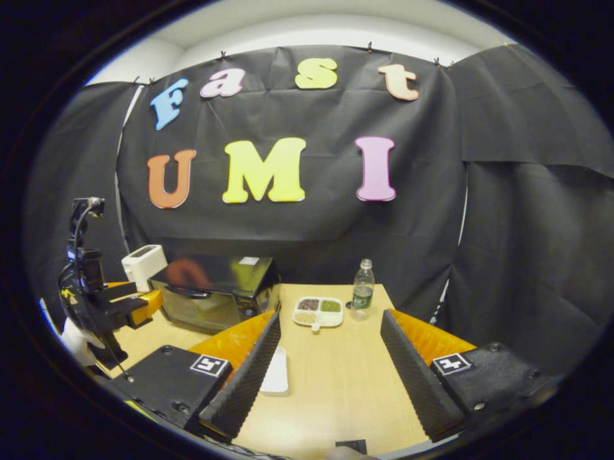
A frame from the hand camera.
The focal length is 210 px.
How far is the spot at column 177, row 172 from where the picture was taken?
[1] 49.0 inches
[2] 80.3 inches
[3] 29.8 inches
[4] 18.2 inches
3
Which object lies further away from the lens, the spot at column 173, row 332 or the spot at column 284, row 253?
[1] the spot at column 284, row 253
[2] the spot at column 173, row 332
1
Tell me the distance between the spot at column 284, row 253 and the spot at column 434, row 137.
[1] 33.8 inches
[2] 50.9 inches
1
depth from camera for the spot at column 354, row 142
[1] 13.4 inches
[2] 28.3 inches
2
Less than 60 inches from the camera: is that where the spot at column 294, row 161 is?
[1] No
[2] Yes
2
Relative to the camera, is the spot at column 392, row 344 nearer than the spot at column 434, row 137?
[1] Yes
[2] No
1
